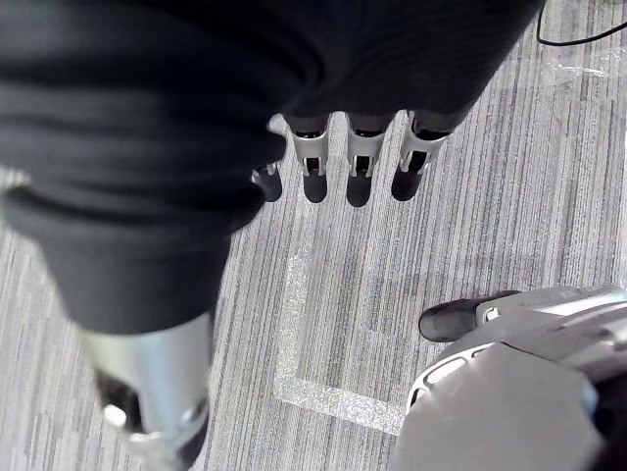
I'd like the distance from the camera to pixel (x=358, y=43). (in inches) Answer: 2.4 in
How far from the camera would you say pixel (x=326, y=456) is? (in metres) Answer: 0.594 m
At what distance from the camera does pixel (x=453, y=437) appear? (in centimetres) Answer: 13.3 cm
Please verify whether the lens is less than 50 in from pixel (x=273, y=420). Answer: Yes
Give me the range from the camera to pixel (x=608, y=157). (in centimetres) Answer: 49.6 cm
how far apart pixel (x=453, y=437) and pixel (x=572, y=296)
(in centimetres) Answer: 15.2 cm
